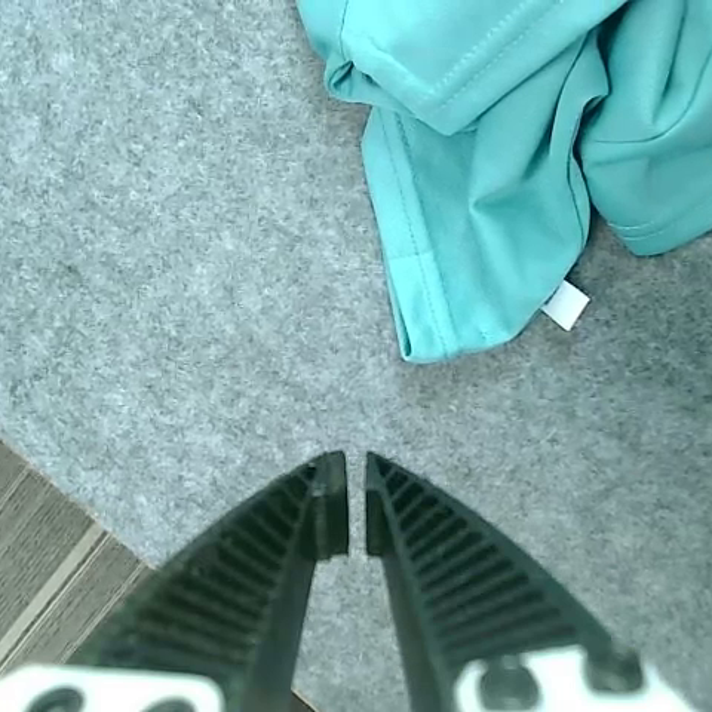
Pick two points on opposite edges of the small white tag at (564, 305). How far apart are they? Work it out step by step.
Actual size ≈ 1.3 cm
Edge pixels: (554, 320), (577, 289)
Size in pixels = √((577 − 554)² + (320 − 289)²) = 39 px
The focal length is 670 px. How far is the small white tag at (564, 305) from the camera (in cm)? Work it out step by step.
Depth = focal length × actual size / size in pixels = 670 × 1.3 / 39 = 22.3 cm
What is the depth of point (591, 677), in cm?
7.3
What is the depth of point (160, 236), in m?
0.266
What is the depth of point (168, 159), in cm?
26.2
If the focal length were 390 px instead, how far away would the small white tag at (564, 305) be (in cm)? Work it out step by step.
Depth = focal length × actual size / size in pixels = 390 × 1.3 / 39 = 13.0 cm
